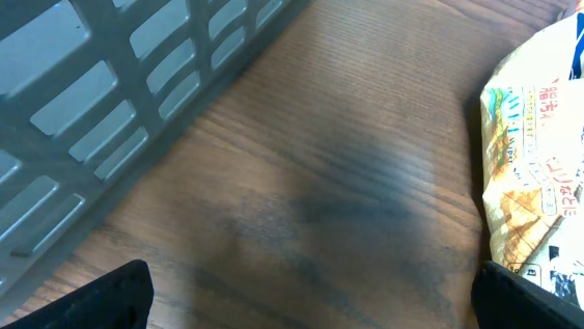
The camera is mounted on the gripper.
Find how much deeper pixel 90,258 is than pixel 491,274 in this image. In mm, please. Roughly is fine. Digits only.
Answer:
92
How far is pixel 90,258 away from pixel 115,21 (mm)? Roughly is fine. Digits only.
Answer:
127
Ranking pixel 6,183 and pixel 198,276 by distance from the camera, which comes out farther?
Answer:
pixel 198,276
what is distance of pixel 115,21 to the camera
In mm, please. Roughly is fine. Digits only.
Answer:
99
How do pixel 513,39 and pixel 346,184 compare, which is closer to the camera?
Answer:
pixel 346,184
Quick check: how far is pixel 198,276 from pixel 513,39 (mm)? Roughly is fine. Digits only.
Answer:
287
